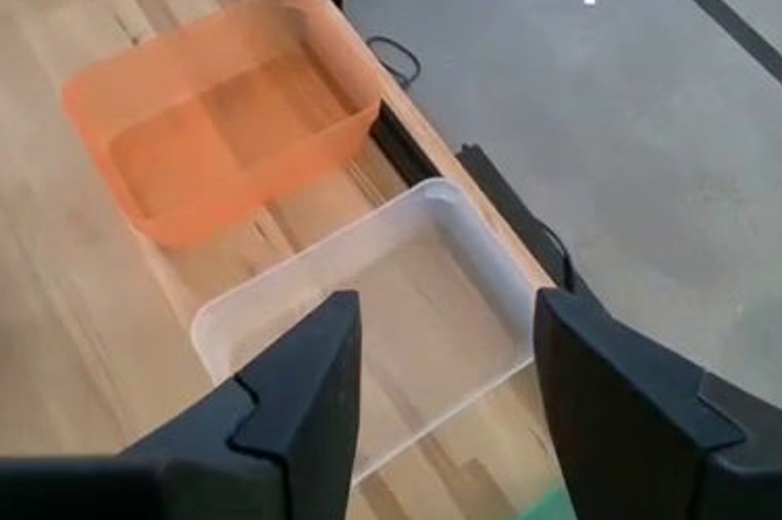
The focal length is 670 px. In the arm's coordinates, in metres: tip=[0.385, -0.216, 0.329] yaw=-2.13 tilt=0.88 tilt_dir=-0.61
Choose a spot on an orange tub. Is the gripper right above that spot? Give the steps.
Orange tub: at (219, 115)
Where the gripper would land: (375, 508)
Offset right in the picture ≈ -0.123 m
Offset up in the picture ≈ 0.270 m
Picture right, in the arm's axes = (cos(yaw), sin(yaw)) = (cos(-2.13), sin(-2.13)) = (-0.531, -0.848)
Picture up, in the arm's axes = (-sin(yaw), cos(yaw)) = (0.848, -0.531)
Move = offset right × picture right + offset up × picture up = -0.123 × (-0.531, -0.848) + 0.270 × (0.848, -0.531) = (0.294, -0.039) m
Goal = tip + move = (0.385, -0.216) + (0.294, -0.039) = (0.679, -0.255) m
Length of the move = √(0.294² + (-0.039)²) = 0.297 m
Lined up (within 0.02 m)? 0.297 ≥ 0.02, so no
